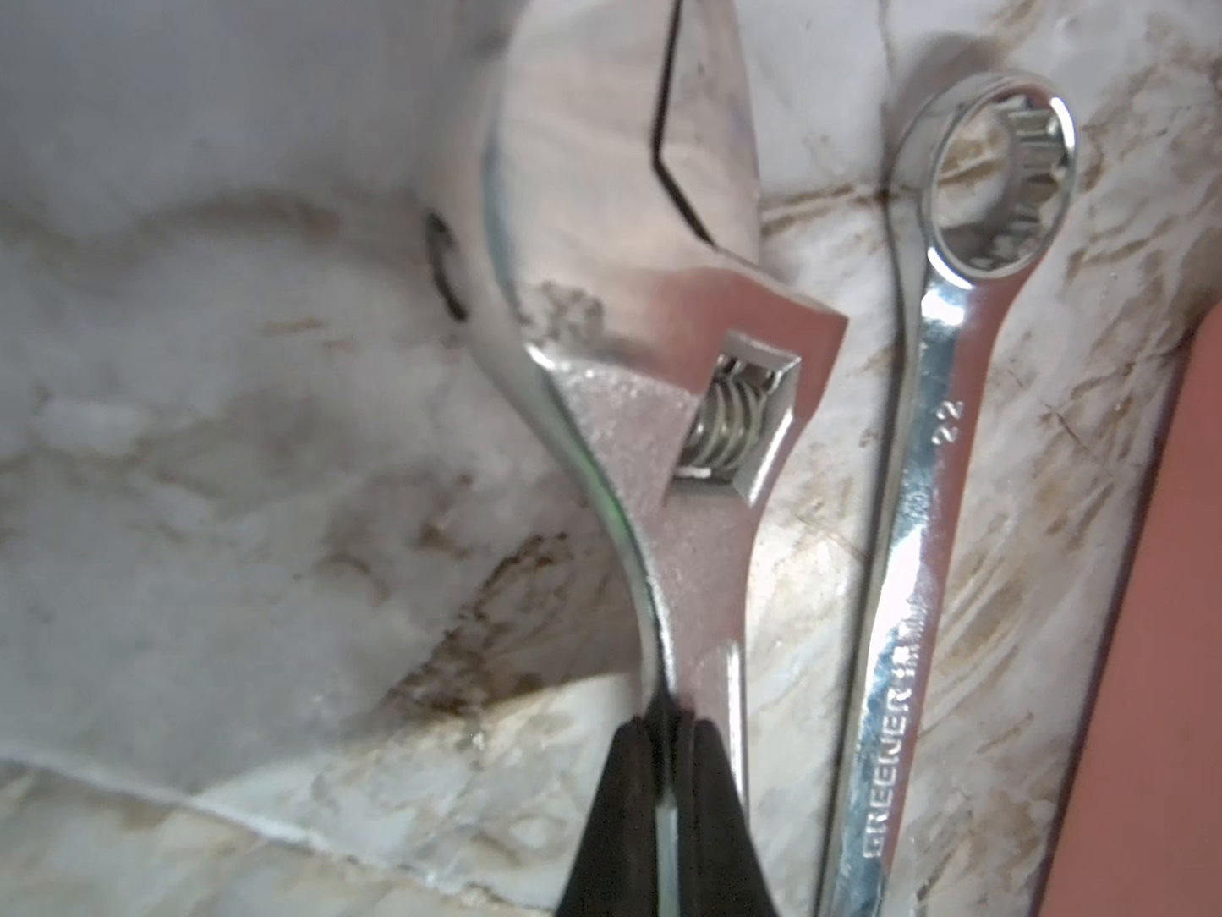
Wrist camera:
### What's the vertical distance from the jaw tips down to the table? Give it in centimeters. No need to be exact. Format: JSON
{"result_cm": 2}

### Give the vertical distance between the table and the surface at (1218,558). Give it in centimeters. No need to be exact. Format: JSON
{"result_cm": 2}

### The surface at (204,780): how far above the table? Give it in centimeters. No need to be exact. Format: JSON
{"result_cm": 0}

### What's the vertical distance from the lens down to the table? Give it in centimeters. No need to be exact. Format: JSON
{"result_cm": 9}

